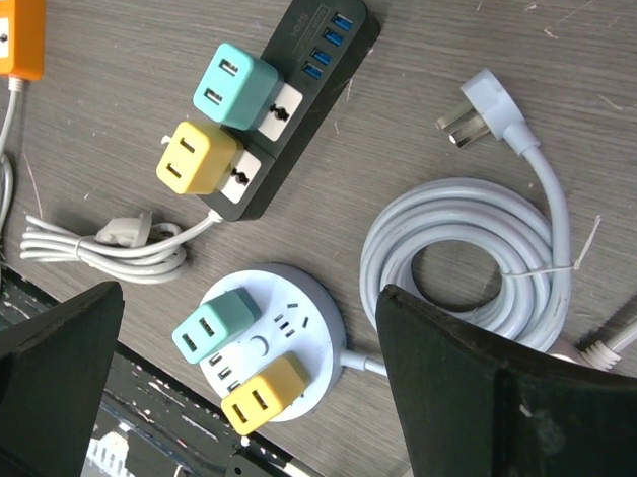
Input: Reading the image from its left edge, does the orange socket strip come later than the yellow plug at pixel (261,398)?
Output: no
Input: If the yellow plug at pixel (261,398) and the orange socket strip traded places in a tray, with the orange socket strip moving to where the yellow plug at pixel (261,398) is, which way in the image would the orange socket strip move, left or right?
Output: right
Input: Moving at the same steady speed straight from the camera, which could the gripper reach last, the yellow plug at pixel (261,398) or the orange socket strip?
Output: the orange socket strip
